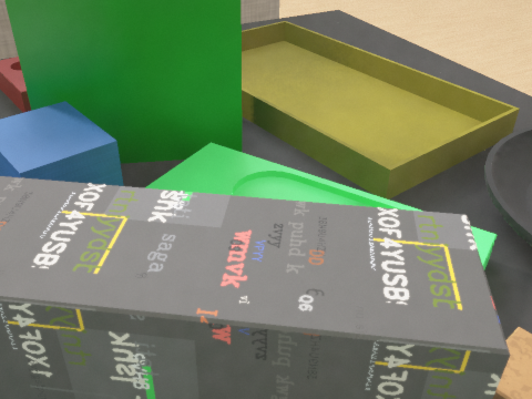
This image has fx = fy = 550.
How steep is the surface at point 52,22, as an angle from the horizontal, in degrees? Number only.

90

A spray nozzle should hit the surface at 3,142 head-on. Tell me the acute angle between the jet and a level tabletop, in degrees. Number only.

90

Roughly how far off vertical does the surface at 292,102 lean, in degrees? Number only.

90

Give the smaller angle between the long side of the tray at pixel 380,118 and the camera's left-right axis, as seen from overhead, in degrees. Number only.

51

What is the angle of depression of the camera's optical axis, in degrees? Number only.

35

